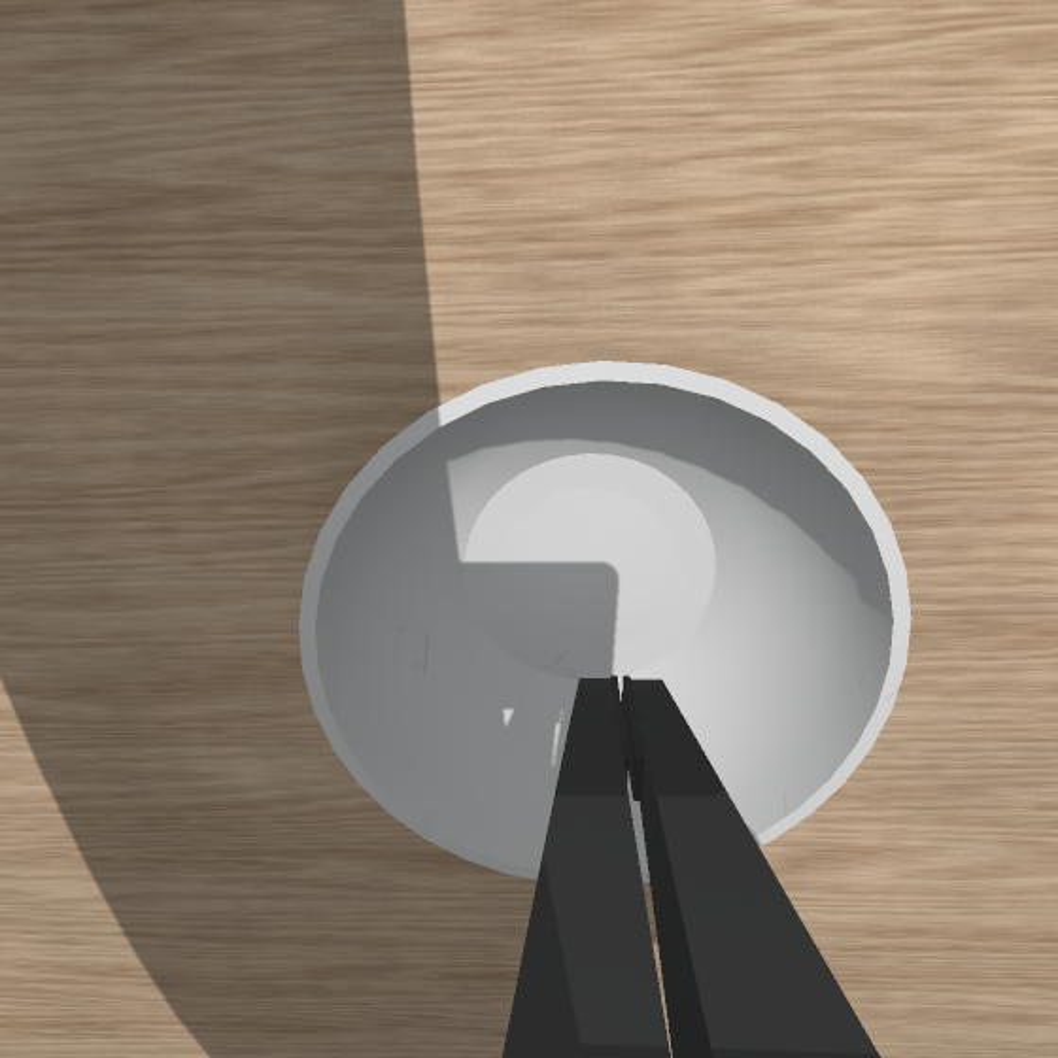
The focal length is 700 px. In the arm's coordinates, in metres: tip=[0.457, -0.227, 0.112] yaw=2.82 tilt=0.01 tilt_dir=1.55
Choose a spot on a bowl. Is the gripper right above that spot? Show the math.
Bowl: at (599, 584)
Going straight down, the gripper lands at: (595, 535)
Error right in the image ≈ 0.002 m
Error up in the image ≈ -0.013 m
Image right, in the arm's axes = (cos(yaw), sin(yaw)) = (cos(2.82), sin(2.82)) = (-0.949, 0.316)
Image up, in the arm's axes = (-sin(yaw), cos(yaw)) = (-0.316, -0.949)
Move = error right × image right + error up × image up = 0.002 × (-0.949, 0.316) + (-0.013) × (-0.316, -0.949) = (0.002, 0.013) m
Goal = tip + move = (0.457, -0.227) + (0.002, 0.013) = (0.459, -0.214) m
Distance to move = √(0.002² + 0.013²) = 0.013 m
Lined up (within 0.02 m)? 0.013 < 0.02, so yes
